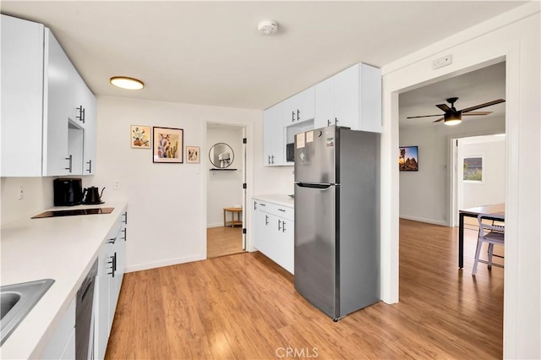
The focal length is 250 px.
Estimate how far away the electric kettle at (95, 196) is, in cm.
285.0
